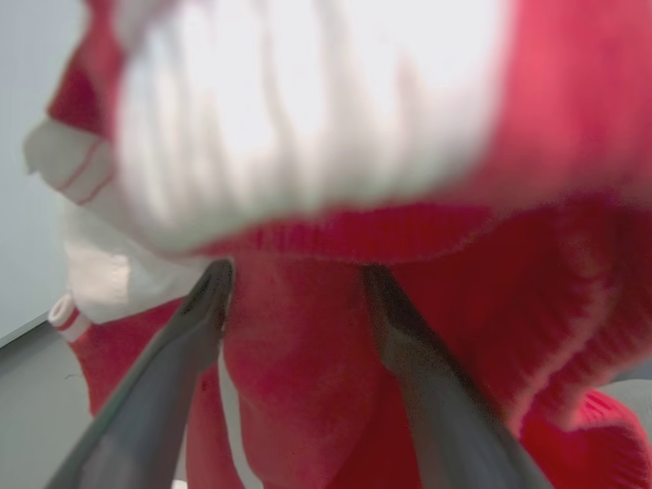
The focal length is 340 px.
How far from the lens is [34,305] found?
557 mm

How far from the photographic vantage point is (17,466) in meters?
0.46

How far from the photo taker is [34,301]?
0.56m

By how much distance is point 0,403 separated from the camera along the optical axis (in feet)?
1.72
